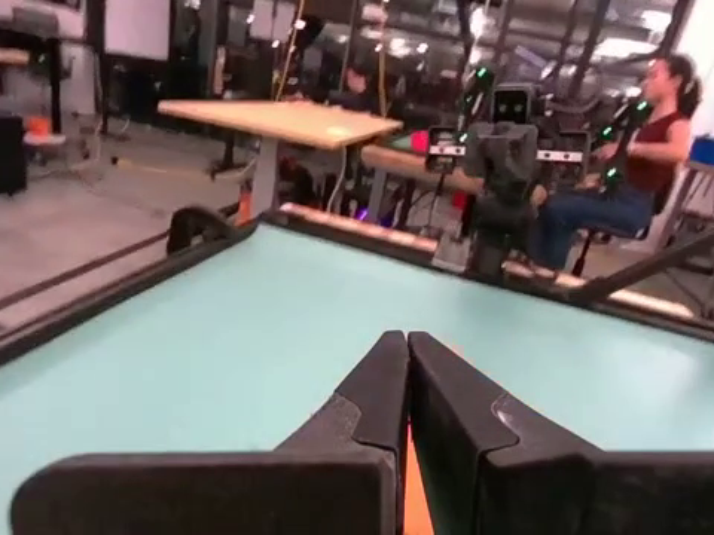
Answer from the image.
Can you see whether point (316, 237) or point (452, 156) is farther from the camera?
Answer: point (316, 237)
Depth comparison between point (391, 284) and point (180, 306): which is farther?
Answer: point (391, 284)
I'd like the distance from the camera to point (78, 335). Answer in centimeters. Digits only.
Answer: 43.8
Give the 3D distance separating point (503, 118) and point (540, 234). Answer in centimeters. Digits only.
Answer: 140.7
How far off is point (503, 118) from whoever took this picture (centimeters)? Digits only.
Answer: 59.5
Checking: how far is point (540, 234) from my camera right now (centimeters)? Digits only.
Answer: 189.2
